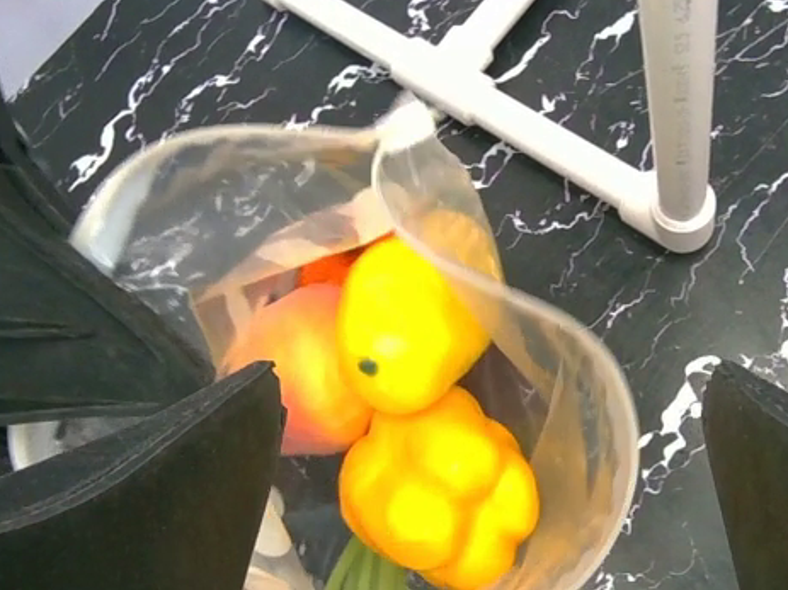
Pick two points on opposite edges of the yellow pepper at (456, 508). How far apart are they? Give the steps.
Real span ~ 7.2 cm
Edge pixels: (372, 425), (511, 563)
Apparent span = sqrt((511 - 372)**2 + (563 - 425)**2) = 196 px
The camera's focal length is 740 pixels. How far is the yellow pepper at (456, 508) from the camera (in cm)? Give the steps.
Depth = focal length * real span / apparent span = 740 * 7.2 / 196 = 27.2 cm
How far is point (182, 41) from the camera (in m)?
0.584
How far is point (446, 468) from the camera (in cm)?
26.3
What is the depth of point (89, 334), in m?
0.188
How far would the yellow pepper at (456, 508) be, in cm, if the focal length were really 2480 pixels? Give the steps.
Depth = focal length * real span / apparent span = 2480 * 7.2 / 196 = 91.1 cm
